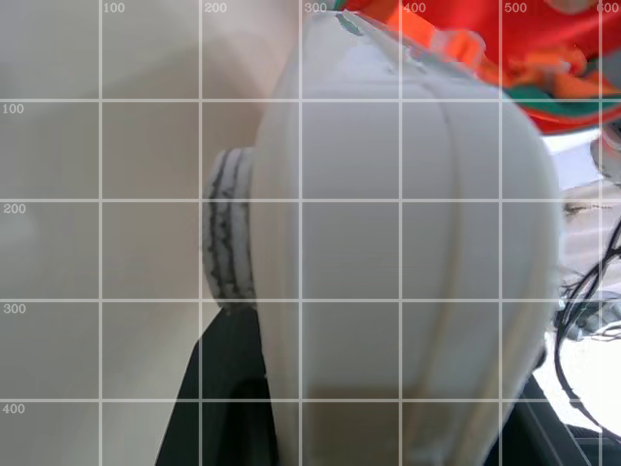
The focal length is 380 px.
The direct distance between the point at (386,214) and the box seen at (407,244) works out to 0.5 centimeters.
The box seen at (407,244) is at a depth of 5.3 centimeters.
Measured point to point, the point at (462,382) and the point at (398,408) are 1.1 centimeters apart.
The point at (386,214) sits 5.3 centimeters from the camera.
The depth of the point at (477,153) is 5.4 centimeters.
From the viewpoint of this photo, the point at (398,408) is 6.1 centimeters away.
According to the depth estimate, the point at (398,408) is 6.2 centimeters from the camera.
